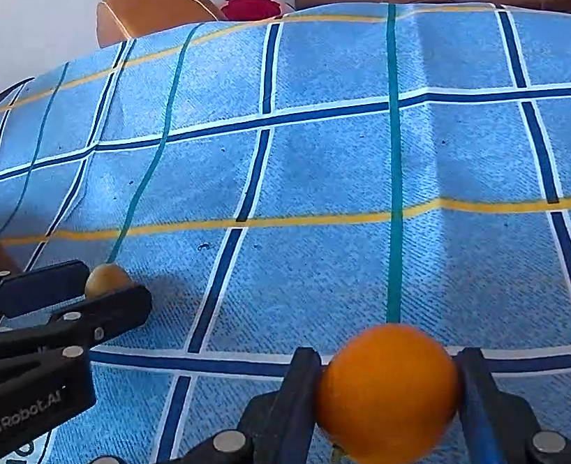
range to pixel [42, 343] ... 5 inches
pixel [17, 226] z-depth ... 12 inches
spatial distance pixel [505, 361] to pixel [151, 171] ... 9 inches
range to pixel [380, 370] ... 4 inches
pixel [151, 171] to pixel [505, 361] depth separation ... 6 inches
